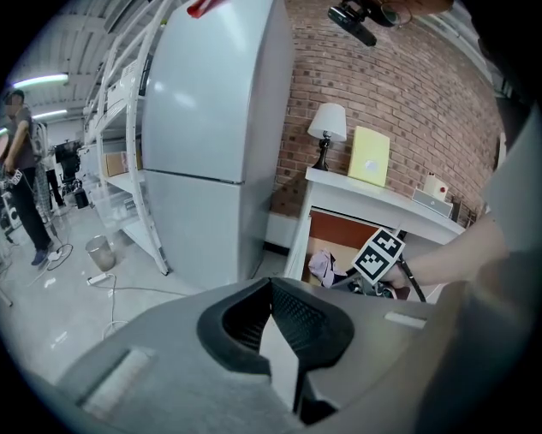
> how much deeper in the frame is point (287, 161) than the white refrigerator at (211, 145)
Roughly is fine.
54 centimetres
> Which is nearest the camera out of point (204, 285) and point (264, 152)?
point (264, 152)
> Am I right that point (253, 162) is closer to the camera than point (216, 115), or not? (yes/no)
no
